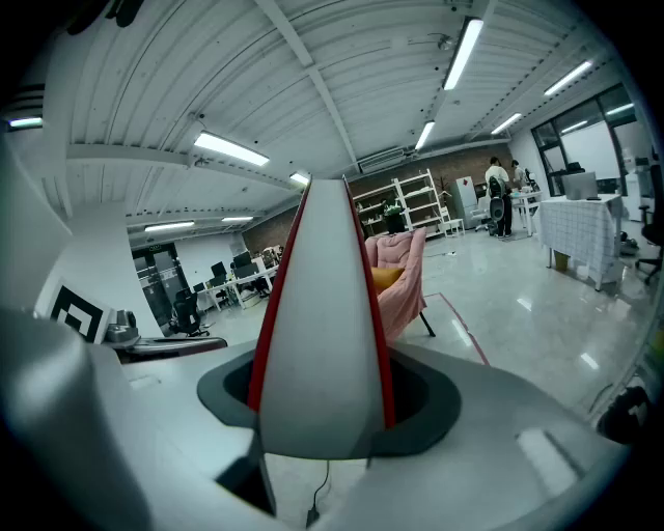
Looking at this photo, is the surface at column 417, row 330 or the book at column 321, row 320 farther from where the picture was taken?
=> surface at column 417, row 330
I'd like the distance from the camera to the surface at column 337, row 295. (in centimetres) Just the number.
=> 9.3
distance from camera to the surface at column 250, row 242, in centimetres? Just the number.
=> 618.3
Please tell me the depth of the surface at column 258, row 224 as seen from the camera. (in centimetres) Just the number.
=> 585.6
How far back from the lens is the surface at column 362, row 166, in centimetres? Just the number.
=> 389.4
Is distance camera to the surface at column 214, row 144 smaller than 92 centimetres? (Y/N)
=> N
